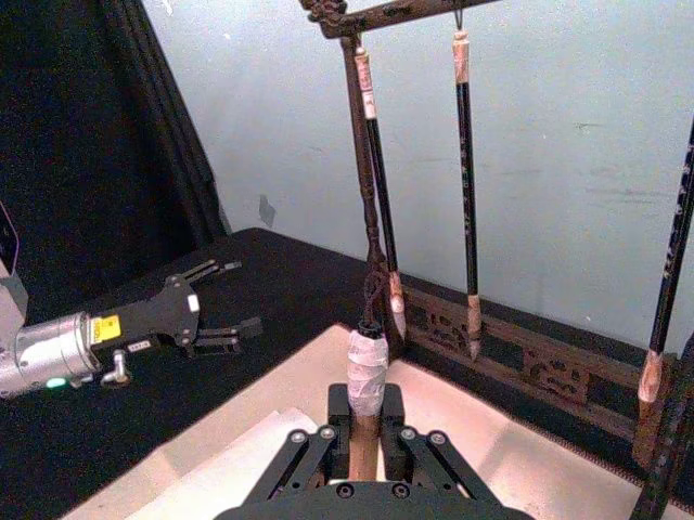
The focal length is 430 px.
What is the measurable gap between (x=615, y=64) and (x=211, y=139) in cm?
76.2

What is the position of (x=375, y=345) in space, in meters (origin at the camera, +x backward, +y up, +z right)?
(-0.138, -0.027, 0.010)

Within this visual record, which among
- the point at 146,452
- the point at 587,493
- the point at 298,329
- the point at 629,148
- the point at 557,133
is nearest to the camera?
the point at 587,493

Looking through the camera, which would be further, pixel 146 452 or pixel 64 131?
pixel 64 131

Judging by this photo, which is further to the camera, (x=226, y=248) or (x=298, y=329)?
(x=226, y=248)

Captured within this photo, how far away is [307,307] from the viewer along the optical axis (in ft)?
2.009

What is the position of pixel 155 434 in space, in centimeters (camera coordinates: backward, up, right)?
(-45.0, -18.6, -20.1)

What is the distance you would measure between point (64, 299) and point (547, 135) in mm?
936

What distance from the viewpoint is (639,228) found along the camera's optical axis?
1.254 feet

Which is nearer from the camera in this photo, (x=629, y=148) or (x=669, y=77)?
(x=669, y=77)

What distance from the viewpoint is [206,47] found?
75.9cm

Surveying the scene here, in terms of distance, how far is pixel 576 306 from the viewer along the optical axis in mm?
465

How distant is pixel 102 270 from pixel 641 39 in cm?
98.0

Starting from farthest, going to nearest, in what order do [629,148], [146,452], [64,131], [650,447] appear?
1. [64,131]
2. [146,452]
3. [629,148]
4. [650,447]

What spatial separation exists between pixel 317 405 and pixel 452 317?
0.573 feet

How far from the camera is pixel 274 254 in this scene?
0.800 metres

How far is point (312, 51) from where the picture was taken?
0.580 meters

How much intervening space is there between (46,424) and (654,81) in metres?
0.708

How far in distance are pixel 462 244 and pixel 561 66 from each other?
9.14 inches

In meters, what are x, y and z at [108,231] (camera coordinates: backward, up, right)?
(-0.913, 0.063, -0.507)

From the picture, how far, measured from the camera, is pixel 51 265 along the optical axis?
856 mm

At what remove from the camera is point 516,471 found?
0.336m

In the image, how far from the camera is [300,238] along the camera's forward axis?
831 millimetres
